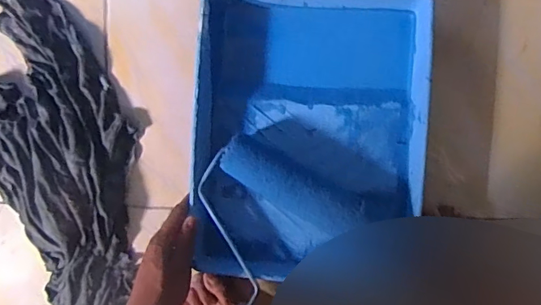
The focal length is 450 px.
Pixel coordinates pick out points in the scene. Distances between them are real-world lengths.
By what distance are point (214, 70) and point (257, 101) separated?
6.5 cm

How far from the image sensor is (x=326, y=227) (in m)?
0.568

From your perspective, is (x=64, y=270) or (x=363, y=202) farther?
(x=64, y=270)

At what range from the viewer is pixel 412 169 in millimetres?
531

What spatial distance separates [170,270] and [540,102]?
1.606 feet

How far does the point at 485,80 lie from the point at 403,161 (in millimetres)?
150

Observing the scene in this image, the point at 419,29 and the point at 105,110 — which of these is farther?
the point at 105,110

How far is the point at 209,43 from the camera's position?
1.826 feet

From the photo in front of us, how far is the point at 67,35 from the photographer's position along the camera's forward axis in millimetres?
619

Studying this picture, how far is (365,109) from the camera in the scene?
55.5 cm

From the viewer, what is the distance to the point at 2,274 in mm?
706

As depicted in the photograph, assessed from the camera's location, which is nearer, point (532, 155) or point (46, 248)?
point (532, 155)

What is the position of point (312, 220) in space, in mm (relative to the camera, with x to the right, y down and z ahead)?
(54, 84, 569)

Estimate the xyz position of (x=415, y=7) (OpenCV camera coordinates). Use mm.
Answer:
(169, -168, 510)

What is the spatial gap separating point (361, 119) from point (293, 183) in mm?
117

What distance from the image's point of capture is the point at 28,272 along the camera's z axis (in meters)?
0.683

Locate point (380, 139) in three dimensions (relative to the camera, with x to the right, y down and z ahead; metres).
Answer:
(0.136, -0.016, 0.550)

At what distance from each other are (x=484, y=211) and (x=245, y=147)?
1.014 feet

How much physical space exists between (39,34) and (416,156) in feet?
1.692

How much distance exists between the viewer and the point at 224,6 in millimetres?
549

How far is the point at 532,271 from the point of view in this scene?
1.778 feet
